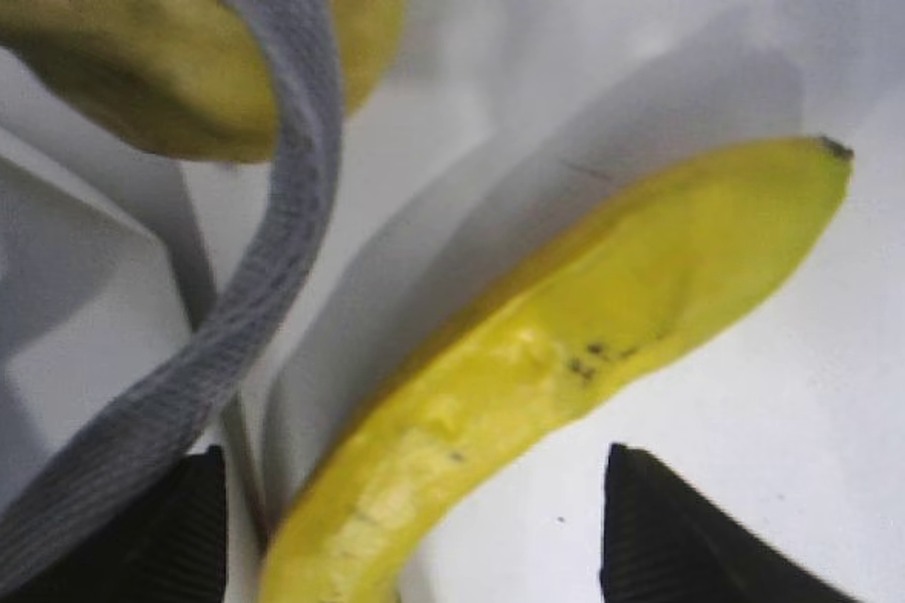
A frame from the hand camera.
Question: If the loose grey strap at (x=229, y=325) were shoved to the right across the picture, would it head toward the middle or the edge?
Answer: the middle

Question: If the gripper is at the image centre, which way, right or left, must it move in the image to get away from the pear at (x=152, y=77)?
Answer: right

